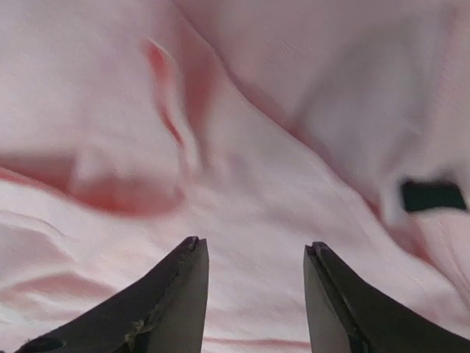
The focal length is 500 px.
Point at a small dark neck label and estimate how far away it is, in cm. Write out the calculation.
Pixel: (433, 195)
Edge pixels: (400, 197), (462, 194)
Size in the image = sqrt((462 - 400)**2 + (197 - 194)**2) = 62 px
Actual size ~ 2.0 cm
Depth = focal length * actual size / size in the image = 500 * 2.0 / 62 = 16.1 cm
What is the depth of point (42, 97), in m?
0.16
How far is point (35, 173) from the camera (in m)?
0.18
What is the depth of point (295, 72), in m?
0.14
